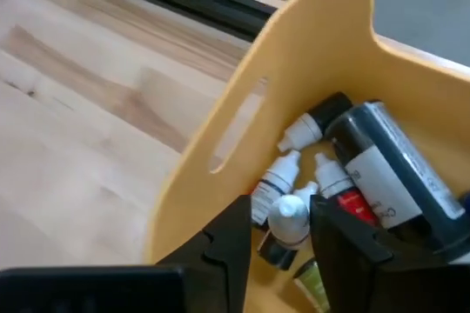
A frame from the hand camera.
With a barrier placed midway between the large dark bottle near (391,174) and the tiny white-capped food coloring bottle near (288,213), which side of it in the image, right or left, would the arm reach to grab the tiny white-capped food coloring bottle near (288,213)? Format: JSON
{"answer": "left"}

Of the tiny white-capped food coloring bottle near (288,213) or the large dark bottle near (391,174), which would a right-moving sweep hit last? Format: JSON
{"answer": "the large dark bottle"}

